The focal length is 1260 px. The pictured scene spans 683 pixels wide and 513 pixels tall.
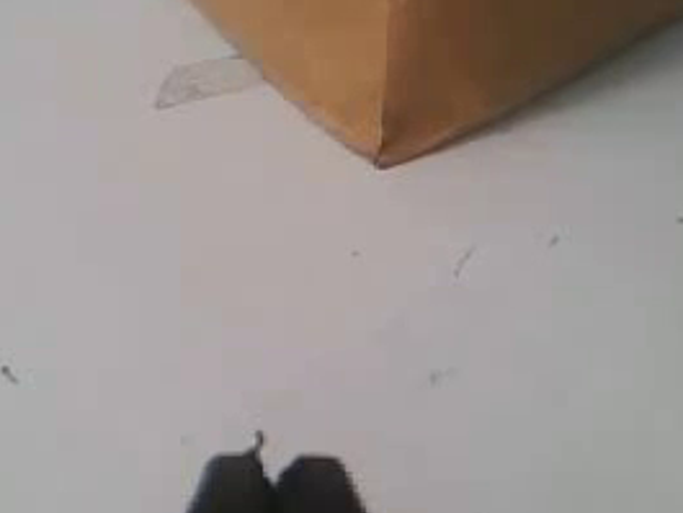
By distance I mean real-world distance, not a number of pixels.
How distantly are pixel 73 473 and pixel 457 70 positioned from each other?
15.7 centimetres

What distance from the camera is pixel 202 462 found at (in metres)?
0.299

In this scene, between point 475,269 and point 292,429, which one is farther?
point 475,269

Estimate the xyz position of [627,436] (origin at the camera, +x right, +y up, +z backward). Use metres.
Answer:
(0.065, -0.041, -0.299)

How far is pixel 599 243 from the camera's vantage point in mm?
349

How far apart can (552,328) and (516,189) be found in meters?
0.056

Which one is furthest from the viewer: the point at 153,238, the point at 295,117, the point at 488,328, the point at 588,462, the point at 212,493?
the point at 295,117

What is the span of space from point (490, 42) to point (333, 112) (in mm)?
50

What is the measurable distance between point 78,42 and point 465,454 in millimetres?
221

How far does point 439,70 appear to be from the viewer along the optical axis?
1.186 feet

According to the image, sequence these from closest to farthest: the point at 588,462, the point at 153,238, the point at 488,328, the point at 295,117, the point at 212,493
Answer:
1. the point at 212,493
2. the point at 588,462
3. the point at 488,328
4. the point at 153,238
5. the point at 295,117

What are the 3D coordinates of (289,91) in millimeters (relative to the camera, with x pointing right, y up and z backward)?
(-16, 52, -398)

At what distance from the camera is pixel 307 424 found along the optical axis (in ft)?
1.005

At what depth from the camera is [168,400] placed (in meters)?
0.314

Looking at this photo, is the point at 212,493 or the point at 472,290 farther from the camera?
the point at 472,290

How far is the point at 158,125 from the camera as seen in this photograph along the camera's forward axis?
399 millimetres

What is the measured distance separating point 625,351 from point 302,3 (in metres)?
0.139

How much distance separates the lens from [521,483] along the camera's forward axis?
0.954 ft

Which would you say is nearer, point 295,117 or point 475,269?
point 475,269

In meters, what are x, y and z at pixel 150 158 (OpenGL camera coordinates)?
(-0.059, 0.030, -0.387)

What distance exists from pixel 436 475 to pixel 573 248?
0.086 m

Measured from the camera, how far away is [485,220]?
1.172 feet

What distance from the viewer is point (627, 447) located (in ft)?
0.974
